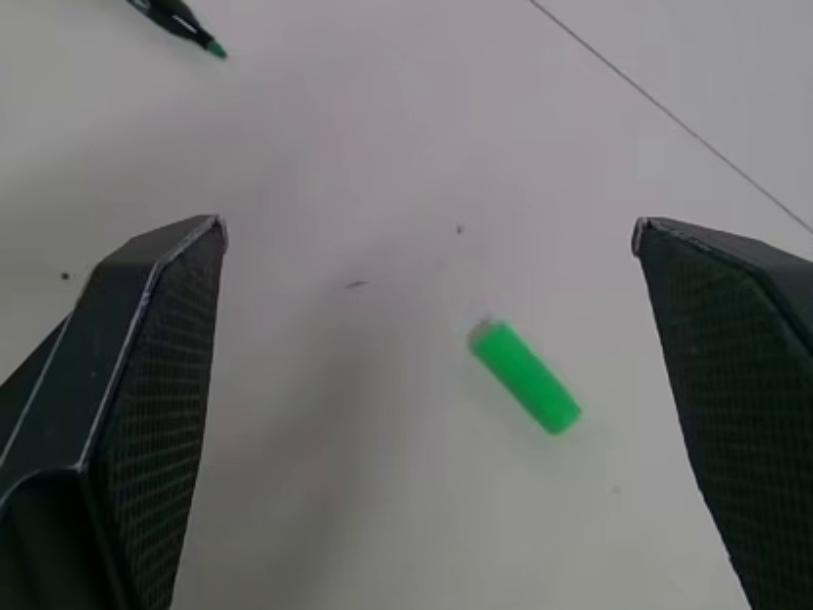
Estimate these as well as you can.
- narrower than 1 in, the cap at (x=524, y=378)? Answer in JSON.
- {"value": true}
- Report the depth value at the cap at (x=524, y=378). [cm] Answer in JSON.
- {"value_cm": 21.9}
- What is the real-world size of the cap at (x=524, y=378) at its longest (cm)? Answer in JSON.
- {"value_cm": 3.8}
